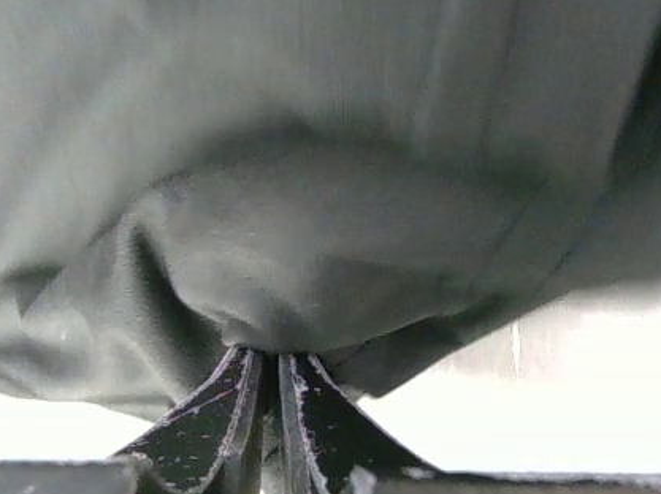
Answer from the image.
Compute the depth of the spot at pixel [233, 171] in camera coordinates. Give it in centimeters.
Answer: 12.5
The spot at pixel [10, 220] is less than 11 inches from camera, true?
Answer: Yes
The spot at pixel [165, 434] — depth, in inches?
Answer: 3.3
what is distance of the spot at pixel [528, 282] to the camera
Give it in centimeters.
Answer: 12.9
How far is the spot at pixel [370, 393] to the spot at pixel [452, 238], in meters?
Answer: 0.051
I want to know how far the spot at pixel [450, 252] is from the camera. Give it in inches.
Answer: 4.8
